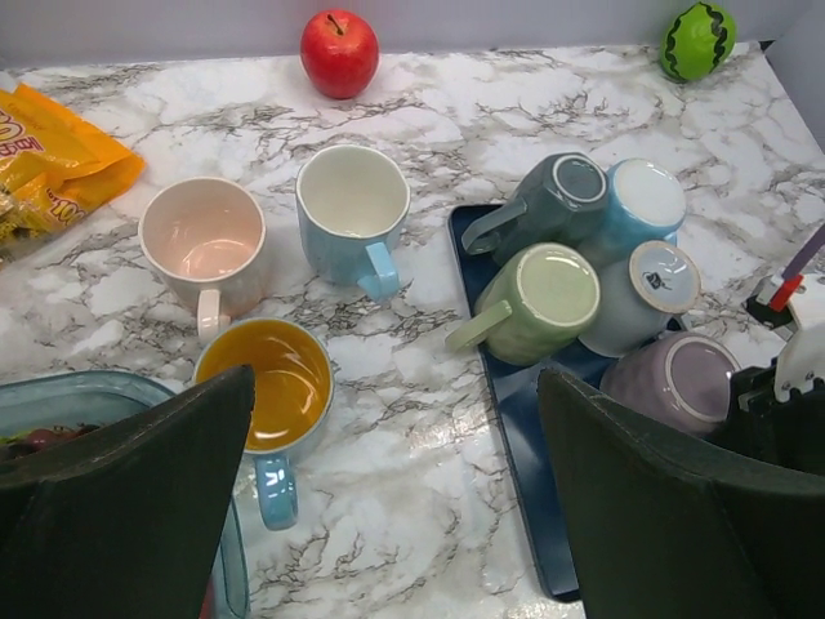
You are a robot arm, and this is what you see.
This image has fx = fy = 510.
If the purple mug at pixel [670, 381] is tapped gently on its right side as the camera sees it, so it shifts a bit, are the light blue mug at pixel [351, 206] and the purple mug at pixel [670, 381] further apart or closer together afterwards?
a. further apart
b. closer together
b
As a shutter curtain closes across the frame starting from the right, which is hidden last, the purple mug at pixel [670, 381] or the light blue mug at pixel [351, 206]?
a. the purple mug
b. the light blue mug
b
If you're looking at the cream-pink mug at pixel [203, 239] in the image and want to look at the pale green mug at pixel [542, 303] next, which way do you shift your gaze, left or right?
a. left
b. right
b
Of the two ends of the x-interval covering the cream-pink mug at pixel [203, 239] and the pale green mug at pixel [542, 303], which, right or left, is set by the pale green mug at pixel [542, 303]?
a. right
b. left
a
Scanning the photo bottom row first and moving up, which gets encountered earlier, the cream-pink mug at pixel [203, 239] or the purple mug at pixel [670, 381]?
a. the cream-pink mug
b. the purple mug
b
